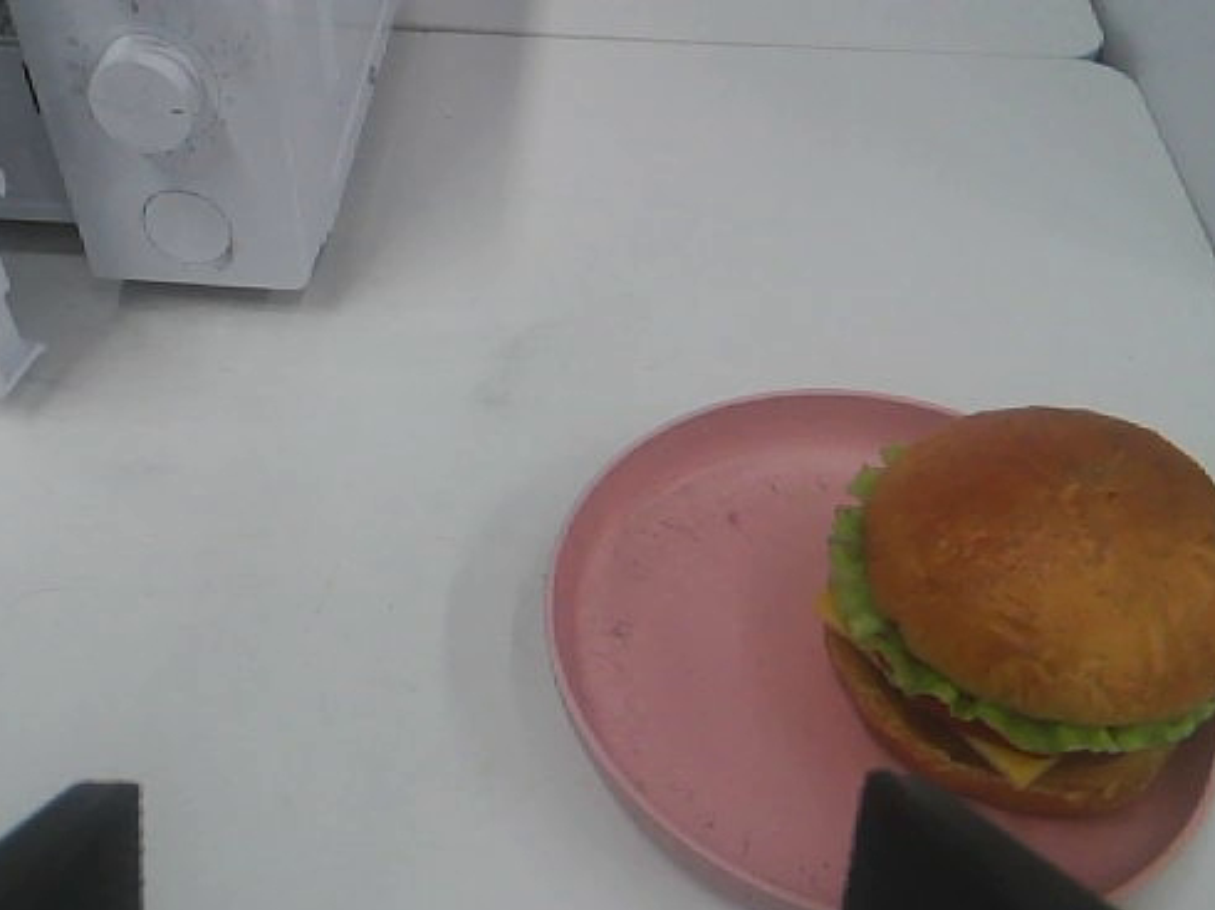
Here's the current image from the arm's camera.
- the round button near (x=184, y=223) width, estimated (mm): 35
